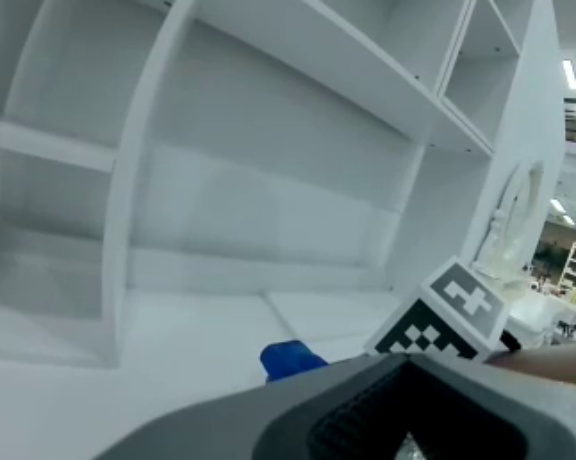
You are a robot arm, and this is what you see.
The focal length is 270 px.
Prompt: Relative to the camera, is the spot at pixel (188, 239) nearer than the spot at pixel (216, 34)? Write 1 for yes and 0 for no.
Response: 0

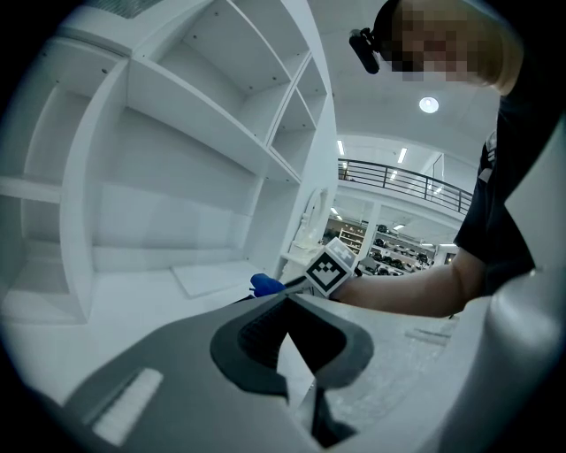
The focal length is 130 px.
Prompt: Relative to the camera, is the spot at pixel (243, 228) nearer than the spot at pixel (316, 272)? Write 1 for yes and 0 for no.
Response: 0

